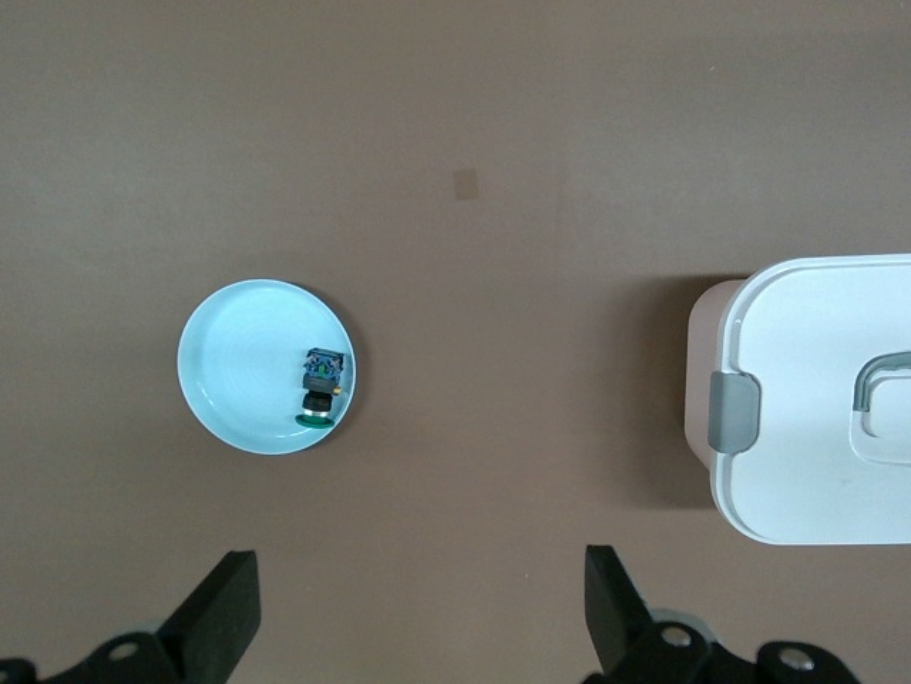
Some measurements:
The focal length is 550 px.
What's the actual width across the plate at pixel [248, 338] (millimeters)? Just the number. Answer: 183
